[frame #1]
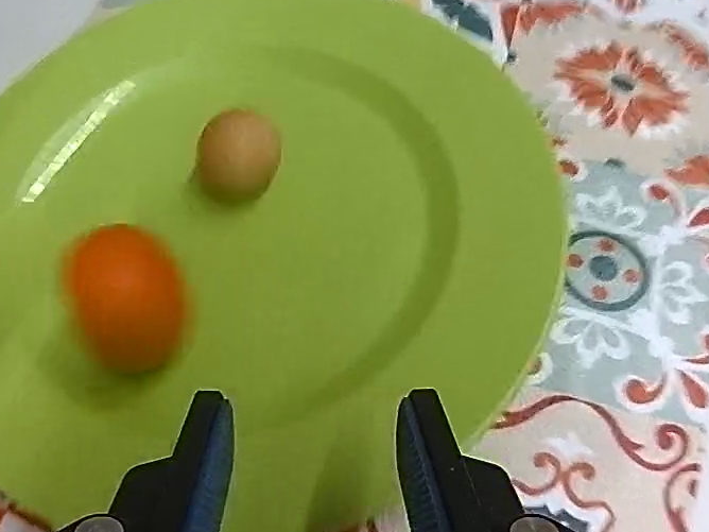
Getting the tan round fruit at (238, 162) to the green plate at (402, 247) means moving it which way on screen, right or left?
right
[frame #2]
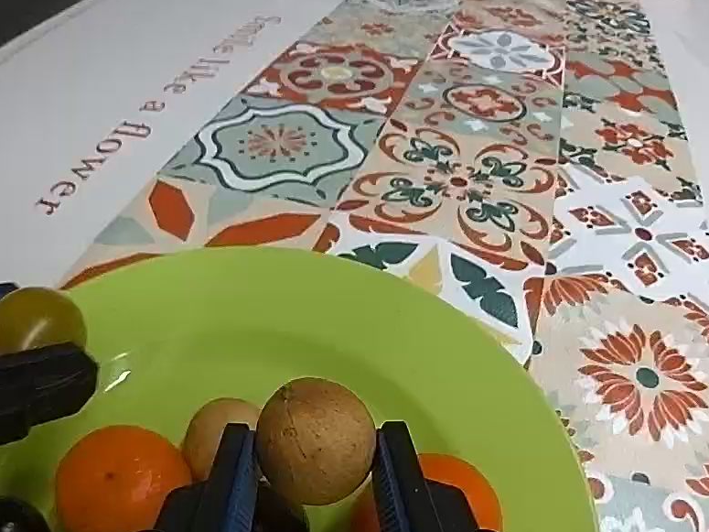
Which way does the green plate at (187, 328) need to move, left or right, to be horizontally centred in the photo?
right
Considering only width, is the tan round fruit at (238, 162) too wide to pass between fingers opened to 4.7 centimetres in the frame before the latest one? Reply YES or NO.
NO
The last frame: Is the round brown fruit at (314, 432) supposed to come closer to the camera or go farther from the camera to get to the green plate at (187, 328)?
farther
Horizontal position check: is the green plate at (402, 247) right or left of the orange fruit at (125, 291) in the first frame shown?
right
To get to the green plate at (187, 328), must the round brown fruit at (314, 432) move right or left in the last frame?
left
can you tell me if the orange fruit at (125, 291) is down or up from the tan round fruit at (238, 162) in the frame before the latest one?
down
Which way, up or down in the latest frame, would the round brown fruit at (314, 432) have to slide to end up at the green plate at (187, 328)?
up
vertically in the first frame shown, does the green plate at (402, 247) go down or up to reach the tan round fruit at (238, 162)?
up
